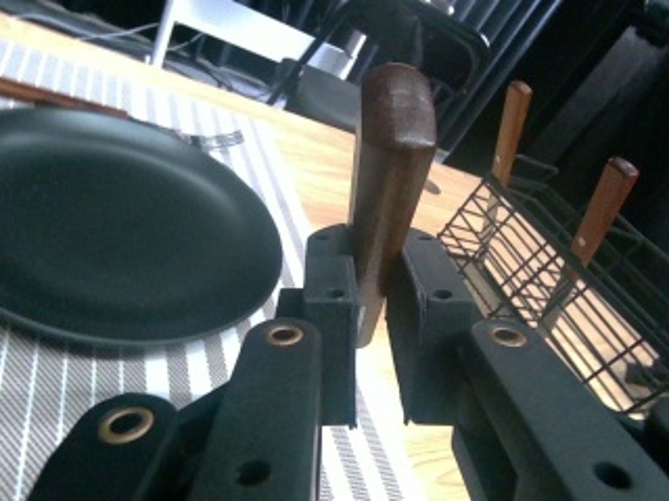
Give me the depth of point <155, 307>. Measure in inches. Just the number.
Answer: 10.1
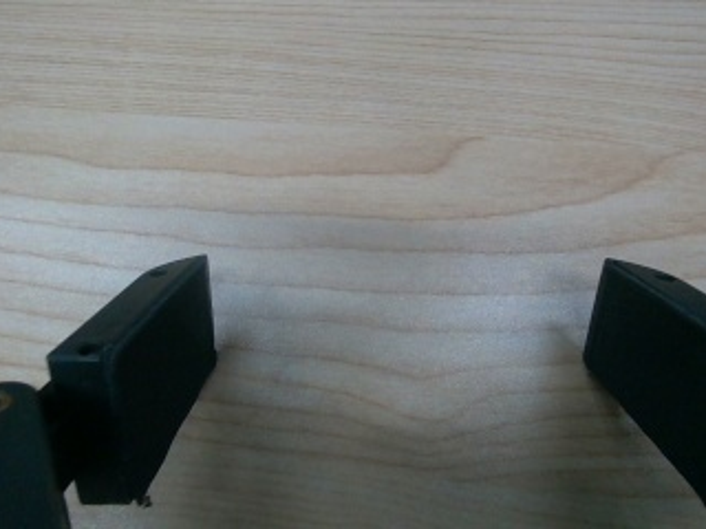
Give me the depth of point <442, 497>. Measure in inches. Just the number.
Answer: 4.2
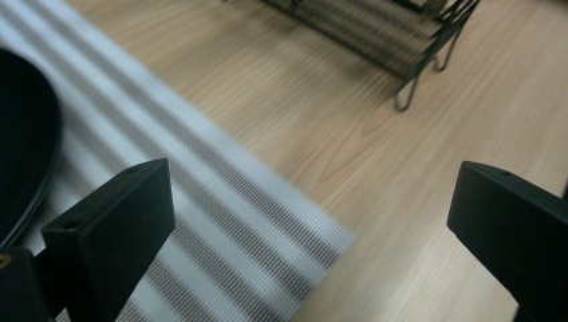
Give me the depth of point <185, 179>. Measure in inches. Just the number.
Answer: 7.3
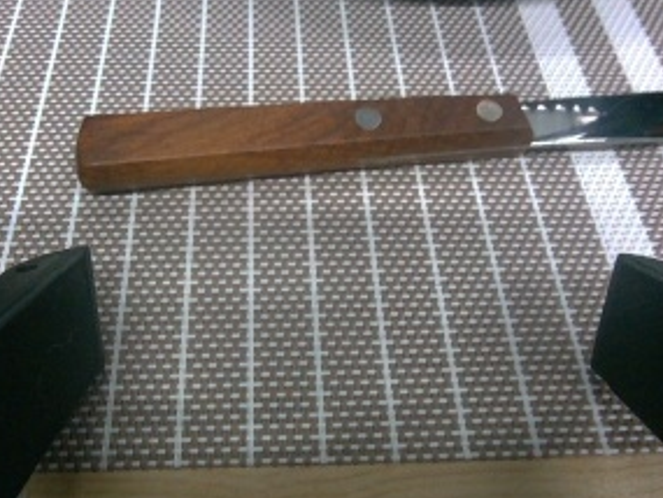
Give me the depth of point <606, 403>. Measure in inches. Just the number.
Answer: 3.9
